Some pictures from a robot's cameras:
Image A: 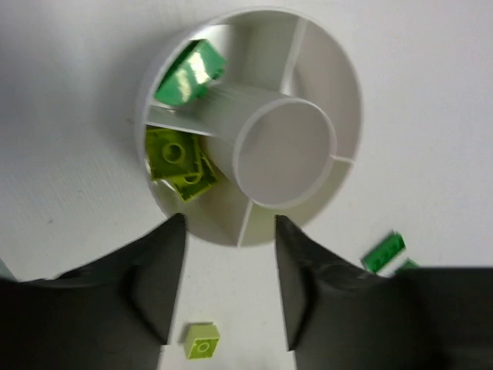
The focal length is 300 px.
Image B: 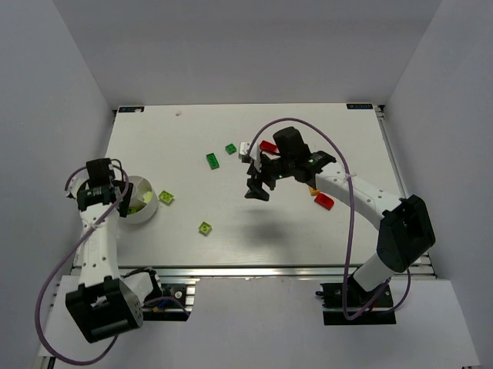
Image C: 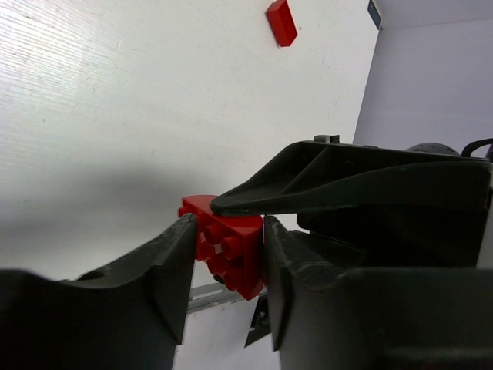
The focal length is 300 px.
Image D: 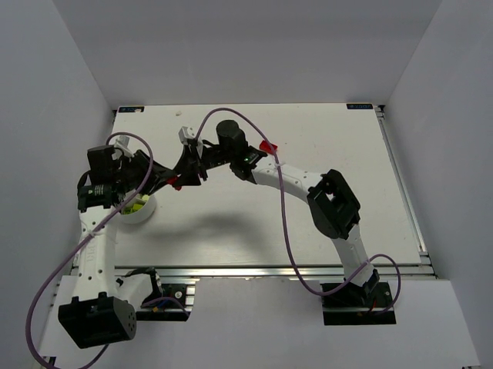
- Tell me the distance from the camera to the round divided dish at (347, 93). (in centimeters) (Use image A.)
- 20.3cm or so.
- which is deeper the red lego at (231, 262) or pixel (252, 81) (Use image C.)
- Pixel (252, 81), I'd say.
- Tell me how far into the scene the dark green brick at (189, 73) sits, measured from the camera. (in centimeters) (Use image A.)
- I'd say 18.2cm.
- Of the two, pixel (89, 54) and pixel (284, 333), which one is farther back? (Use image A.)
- Pixel (284, 333) lies farther out.
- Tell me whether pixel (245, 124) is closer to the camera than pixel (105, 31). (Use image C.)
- no
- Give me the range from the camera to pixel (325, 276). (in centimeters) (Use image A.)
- Looks like 7.4cm.
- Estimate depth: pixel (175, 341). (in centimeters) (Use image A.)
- I'd estimate 34.8cm.
